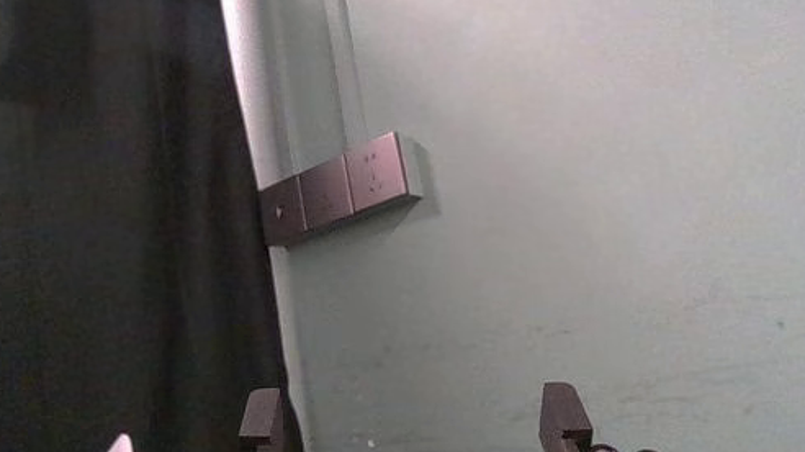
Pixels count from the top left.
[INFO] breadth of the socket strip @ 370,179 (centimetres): 8.8
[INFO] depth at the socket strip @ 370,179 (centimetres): 83.2
